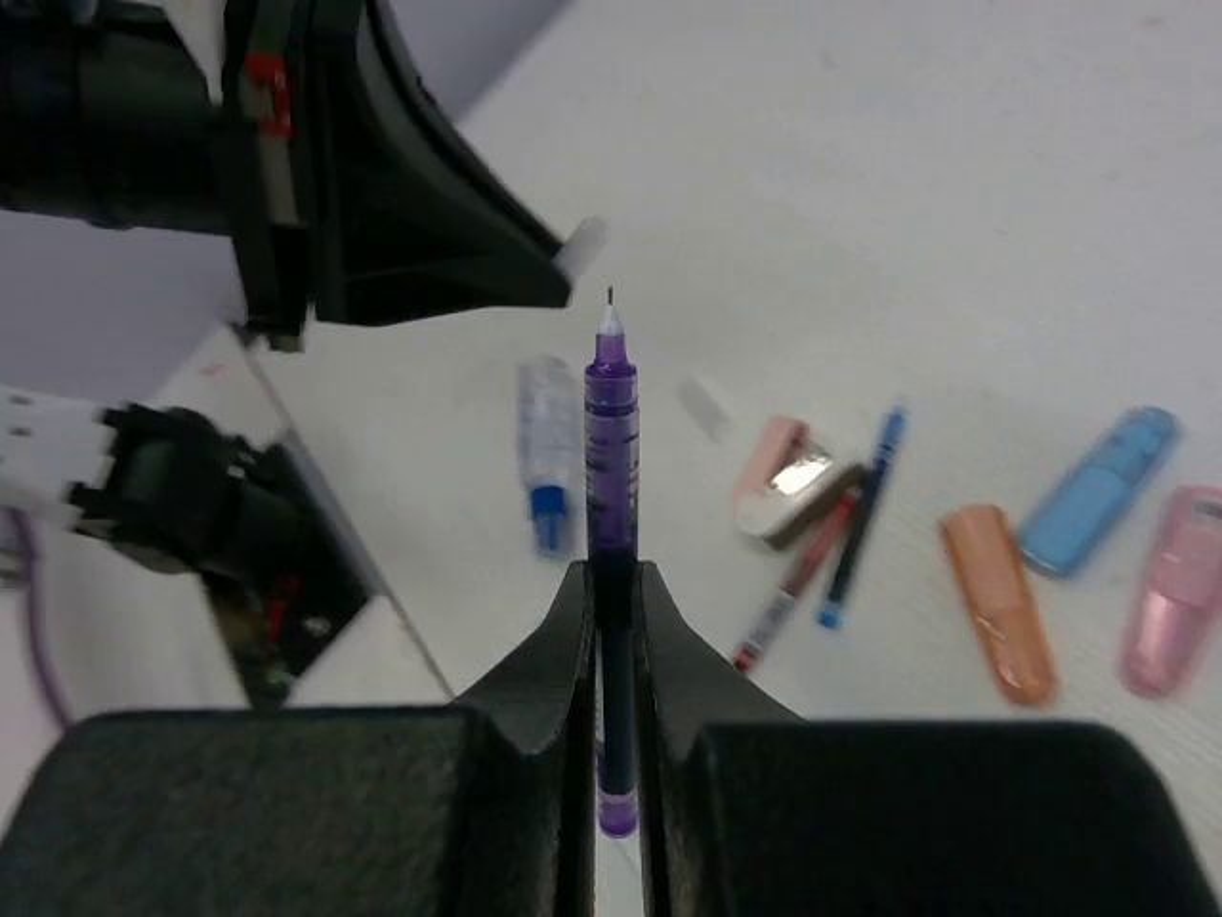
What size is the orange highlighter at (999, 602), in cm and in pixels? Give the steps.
Real span ~ 8.6 cm
Edge pixels: (967, 506), (1034, 705)
Apparent span = sqrt((1034 - 967)**2 + (705 - 506)**2) = 210 px
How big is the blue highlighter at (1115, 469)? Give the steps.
Real span ~ 8.7 cm
Edge pixels: (1033, 567), (1165, 412)
Apparent span = sqrt((1165 - 1033)**2 + (567 - 412)**2) = 204 px
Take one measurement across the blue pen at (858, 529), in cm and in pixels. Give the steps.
Real span ~ 11.6 cm
Edge pixels: (827, 625), (899, 407)
Apparent span = sqrt((899 - 827)**2 + (625 - 407)**2) = 230 px
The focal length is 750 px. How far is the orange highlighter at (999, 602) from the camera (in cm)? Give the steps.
Distance = focal length * real span / apparent span = 750 * 8.6 / 210 = 30.7 cm
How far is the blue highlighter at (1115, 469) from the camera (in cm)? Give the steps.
Distance = focal length * real span / apparent span = 750 * 8.7 / 204 = 32.0 cm
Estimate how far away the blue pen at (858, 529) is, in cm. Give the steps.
Distance = focal length * real span / apparent span = 750 * 11.6 / 230 = 37.8 cm
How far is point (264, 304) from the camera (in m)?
0.210
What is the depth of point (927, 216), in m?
0.419
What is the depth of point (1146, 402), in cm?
32.7
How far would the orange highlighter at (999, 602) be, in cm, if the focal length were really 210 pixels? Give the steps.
Distance = focal length * real span / apparent span = 210 * 8.6 / 210 = 8.6 cm
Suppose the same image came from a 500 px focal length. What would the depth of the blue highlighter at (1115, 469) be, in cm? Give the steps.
Distance = focal length * real span / apparent span = 500 * 8.7 / 204 = 21.3 cm
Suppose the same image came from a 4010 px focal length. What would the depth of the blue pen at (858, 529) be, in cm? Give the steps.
Distance = focal length * real span / apparent span = 4010 * 11.6 / 230 = 202.2 cm
